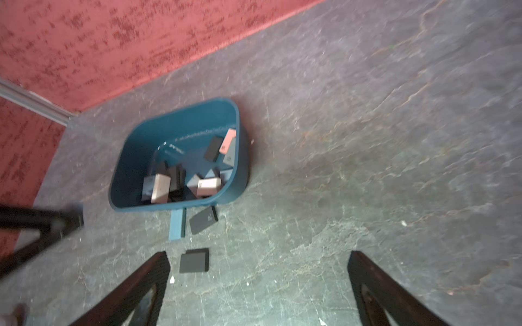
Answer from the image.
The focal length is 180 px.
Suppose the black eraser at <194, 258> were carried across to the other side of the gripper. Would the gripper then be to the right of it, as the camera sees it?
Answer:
no
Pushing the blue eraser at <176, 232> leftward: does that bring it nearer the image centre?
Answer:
no
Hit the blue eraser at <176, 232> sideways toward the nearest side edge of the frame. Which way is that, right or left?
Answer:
left
